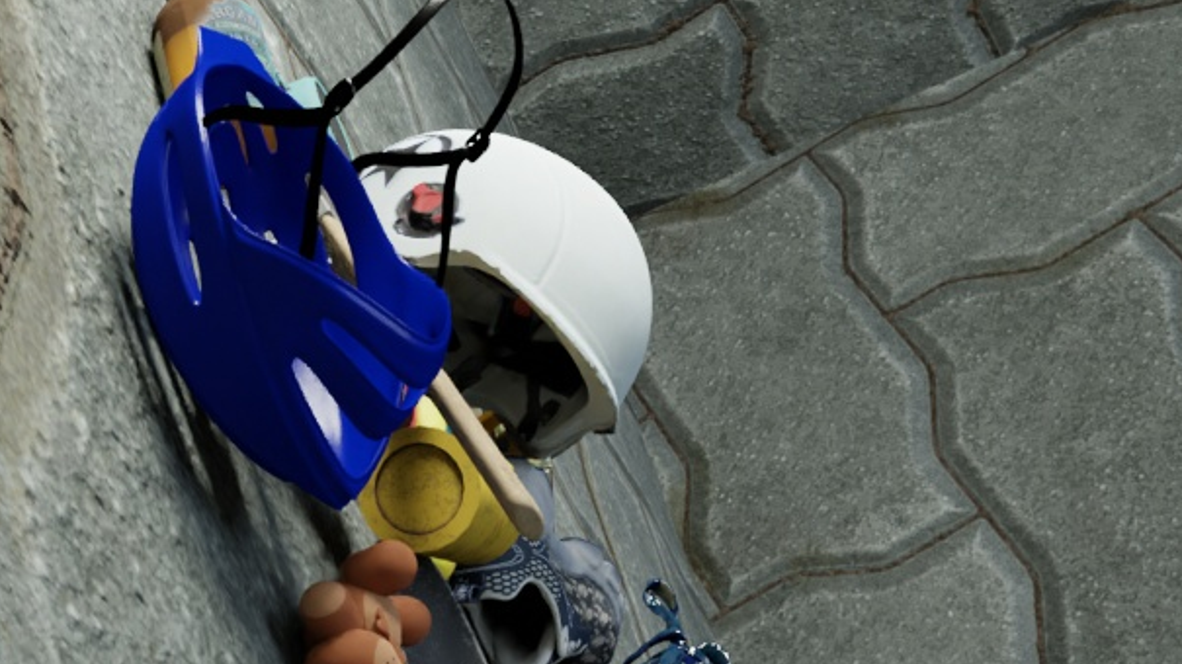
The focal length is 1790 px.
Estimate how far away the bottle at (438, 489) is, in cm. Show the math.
Opposite edges: (397, 431), (485, 564)
Actual size across the line of sight ≈ 9.3 cm
Apparent size = √((485 - 397)² + (564 - 431)²) = 159 px
Depth = focal length × actual size / apparent size = 1790 × 9.3 / 159 = 104.7 cm
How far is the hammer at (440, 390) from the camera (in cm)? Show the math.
Opposite edges: (318, 217), (540, 536)
Actual size across the line of sight ≈ 21.1 cm
Apparent size = √((540 - 318)² + (536 - 217)²) = 389 px
Depth = focal length × actual size / apparent size = 1790 × 21.1 / 389 = 97.1 cm
